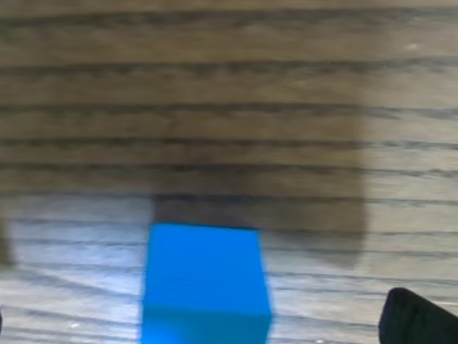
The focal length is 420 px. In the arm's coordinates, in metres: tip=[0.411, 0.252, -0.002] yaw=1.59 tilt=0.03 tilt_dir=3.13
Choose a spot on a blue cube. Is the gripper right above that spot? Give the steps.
Blue cube: pixel (205, 308)
Spot straight below the gripper: (188, 309)
Offset right in the image: about 0.003 m
Offset up in the image: about 0.013 m
Image right, in the arm's axes = (cos(yaw), sin(yaw)) = (cos(1.59), sin(1.59)) = (-0.019, 1.000)
Image up, in the arm's axes = (-sin(yaw), cos(yaw)) = (-1.000, -0.019)
Move = offset right * image right + offset up * image up = 0.003 * (-0.019, 1.000) + 0.013 * (-1.000, -0.019) = (-0.013, 0.003) m
New position = tip + move = (0.411, 0.252) + (-0.013, 0.003) = (0.398, 0.255) m
Length of the move = sqrt((-0.013)^2 + 0.003^2) = 0.013 m
Lined up (within 0.02 m)? 0.013 < 0.02, so yes
